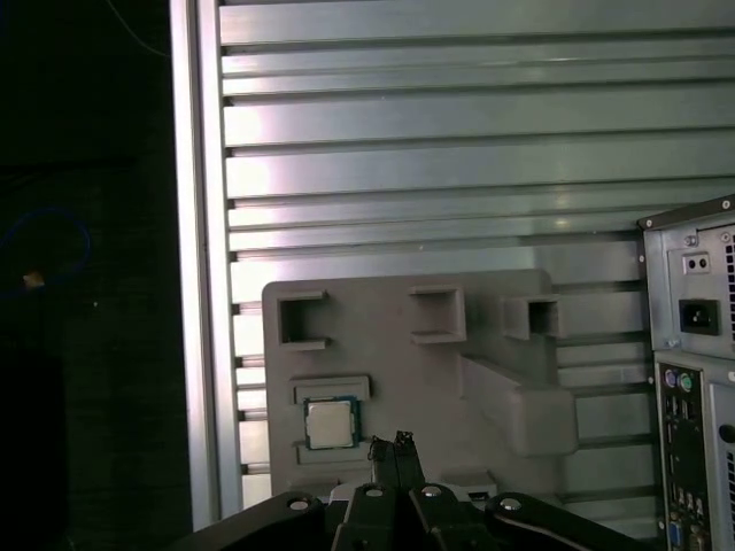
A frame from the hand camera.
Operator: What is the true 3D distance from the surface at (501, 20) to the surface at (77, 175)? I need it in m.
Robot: about 1.202 meters
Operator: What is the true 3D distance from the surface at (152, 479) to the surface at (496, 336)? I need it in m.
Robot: about 1.144 meters
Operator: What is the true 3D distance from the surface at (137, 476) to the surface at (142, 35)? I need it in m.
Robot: about 1.163 meters
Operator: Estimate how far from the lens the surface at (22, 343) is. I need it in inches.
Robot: about 45.6 inches
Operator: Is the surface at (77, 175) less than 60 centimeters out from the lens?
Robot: no
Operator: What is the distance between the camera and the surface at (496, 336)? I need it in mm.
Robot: about 342 millimeters
